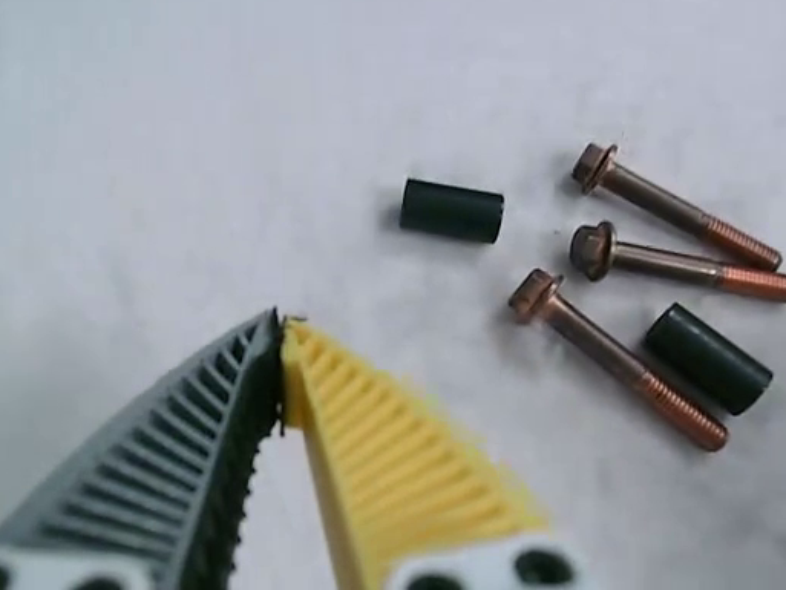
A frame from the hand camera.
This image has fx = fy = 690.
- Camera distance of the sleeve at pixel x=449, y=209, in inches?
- Close to 8.5 inches.
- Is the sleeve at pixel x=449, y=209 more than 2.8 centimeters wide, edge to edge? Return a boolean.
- False
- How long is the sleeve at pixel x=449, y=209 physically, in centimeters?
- About 3.1 centimeters.
